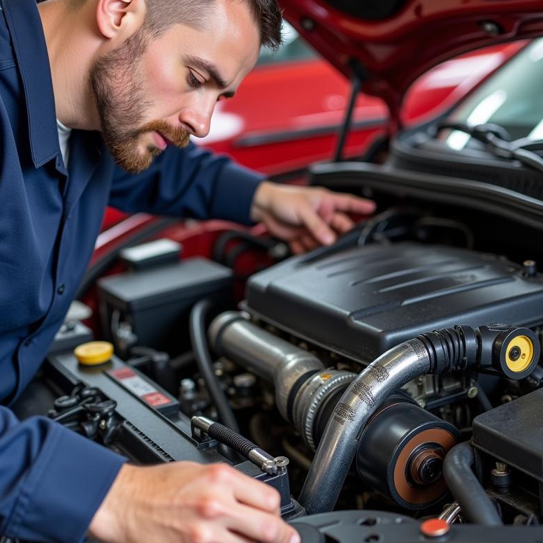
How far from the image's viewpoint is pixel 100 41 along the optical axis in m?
1.39

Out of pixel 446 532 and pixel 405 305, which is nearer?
pixel 446 532

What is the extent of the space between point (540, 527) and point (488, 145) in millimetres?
1045

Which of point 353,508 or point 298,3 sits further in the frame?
point 298,3

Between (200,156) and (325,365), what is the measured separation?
2.50ft

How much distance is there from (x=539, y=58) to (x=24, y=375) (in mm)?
1453

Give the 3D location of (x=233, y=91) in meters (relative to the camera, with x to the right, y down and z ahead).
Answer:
(-0.07, -0.32, 1.49)

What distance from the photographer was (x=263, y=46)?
150 centimetres

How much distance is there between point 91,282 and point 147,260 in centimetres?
17

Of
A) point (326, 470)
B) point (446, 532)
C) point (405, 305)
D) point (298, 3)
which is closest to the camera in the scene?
point (446, 532)

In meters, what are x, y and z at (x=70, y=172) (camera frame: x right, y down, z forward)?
(-0.38, -0.18, 1.55)

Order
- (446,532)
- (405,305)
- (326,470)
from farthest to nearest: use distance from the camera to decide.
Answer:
(405,305)
(326,470)
(446,532)

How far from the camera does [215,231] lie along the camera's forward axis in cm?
222

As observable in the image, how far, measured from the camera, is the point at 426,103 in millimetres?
3142

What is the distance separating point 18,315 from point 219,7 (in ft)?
2.07

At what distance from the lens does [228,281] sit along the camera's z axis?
1.94 meters

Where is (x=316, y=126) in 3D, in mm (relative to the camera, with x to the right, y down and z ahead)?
(153, -488, 2800)

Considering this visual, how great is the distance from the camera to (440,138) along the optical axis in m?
2.01

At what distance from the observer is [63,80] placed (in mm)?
1443

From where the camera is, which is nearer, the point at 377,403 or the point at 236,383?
the point at 377,403

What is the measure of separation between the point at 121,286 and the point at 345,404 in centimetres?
90

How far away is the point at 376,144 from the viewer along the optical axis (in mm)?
2197

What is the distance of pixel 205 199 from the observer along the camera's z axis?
1963 millimetres
